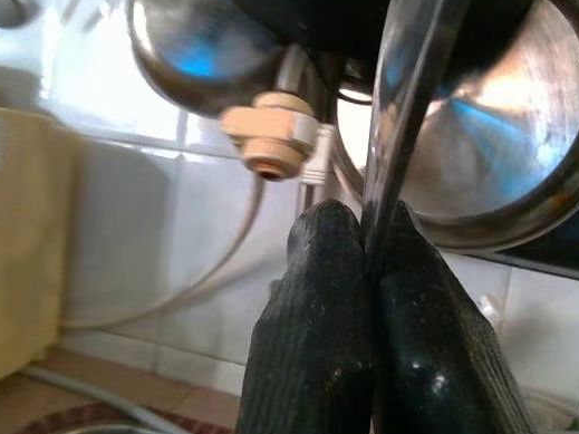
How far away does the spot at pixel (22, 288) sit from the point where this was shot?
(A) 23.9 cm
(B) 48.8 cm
B
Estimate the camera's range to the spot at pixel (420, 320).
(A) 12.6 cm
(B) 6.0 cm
B
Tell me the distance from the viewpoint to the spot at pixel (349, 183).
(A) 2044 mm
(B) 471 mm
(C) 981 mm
B
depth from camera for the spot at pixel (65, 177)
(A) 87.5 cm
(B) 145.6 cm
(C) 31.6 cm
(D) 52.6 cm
D
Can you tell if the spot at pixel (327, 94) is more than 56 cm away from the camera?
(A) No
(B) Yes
A
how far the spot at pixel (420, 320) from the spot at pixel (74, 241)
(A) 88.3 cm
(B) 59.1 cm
B
